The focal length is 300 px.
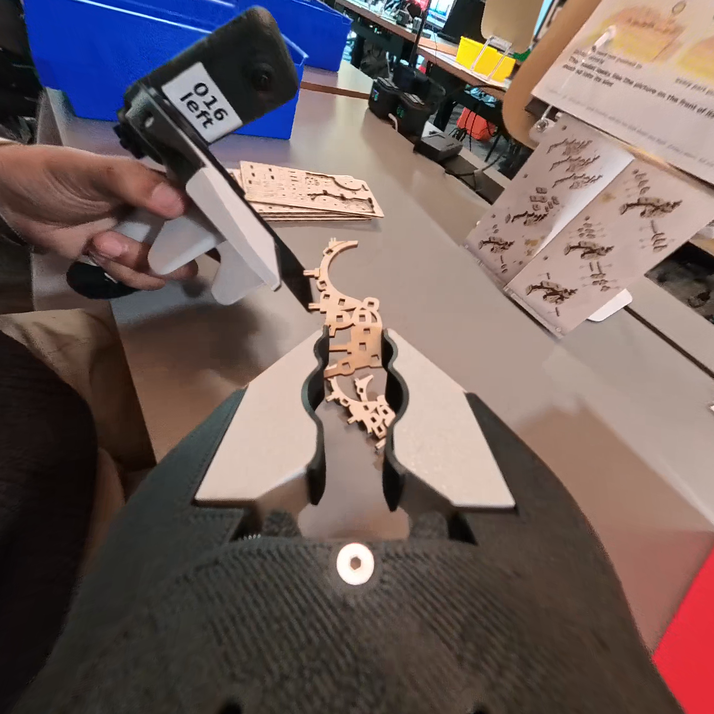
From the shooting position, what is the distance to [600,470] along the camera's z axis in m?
0.25

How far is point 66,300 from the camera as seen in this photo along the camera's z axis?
25.08 inches

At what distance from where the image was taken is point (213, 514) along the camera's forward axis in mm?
61

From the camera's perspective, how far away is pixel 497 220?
378 mm

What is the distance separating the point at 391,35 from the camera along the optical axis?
78.91 inches

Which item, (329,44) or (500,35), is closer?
(329,44)

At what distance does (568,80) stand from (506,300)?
0.24 m

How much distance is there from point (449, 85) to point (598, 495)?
93.94 inches

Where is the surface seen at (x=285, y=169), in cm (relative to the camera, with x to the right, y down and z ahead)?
(-9.1, -23.8, 38.0)

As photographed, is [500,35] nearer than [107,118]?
No

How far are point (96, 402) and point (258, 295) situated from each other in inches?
6.66

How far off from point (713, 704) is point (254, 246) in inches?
11.22

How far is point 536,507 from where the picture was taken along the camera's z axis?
62mm

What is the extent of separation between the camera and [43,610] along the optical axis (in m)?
0.15

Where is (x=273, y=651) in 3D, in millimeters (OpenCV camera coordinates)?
(-11, 40, 41)

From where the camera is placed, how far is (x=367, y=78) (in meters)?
0.88

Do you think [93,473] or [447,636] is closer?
[447,636]

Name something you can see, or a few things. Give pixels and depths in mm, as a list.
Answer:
- grey table [444,293]: 340 mm
- yellow box [486,58]: 1697 mm
